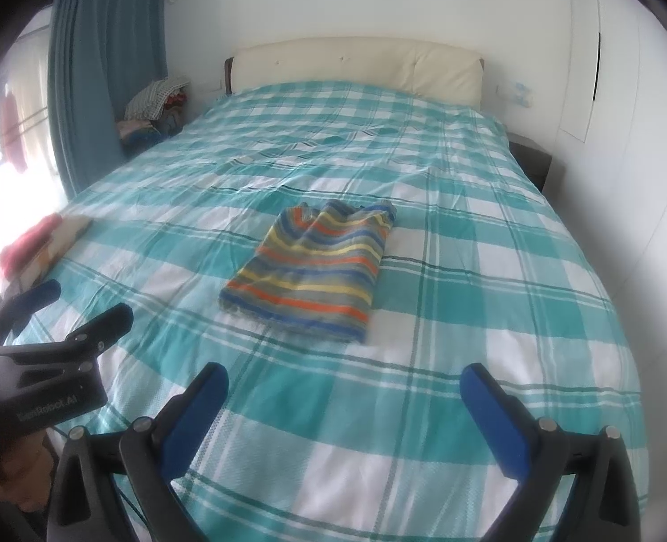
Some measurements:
Operator: Depth estimate for the striped knit garment seen at (315,269), please. Tell me briefly.
Robot: Roughly 37 cm from the viewpoint.
Operator: Report the depth value at the surface at (302,258). Tell me briefly.
Robot: Roughly 39 cm.
Operator: 230 cm — is the surface at (303,89) closer than that to the camera?
Robot: Yes.
Operator: camera to the surface at (189,349) distance pls
Answer in a sentence.
Robot: It's about 29 cm away.
Operator: Do you think the surface at (299,120) or the surface at (491,194) is closer to the camera? Answer in a sentence.
Robot: The surface at (491,194) is closer to the camera.
Operator: Camera distance of the surface at (430,480)? Tell me briefly.
Robot: 17 cm from the camera.
Operator: Tell me the distance between the camera and the surface at (339,51). Answer in a sentence.
Robot: It's 120 cm away.
Operator: Length of the straight line joining the surface at (303,89) and the striped knit garment seen at (315,269)? Answer in a sentence.
Robot: I get 139 cm.
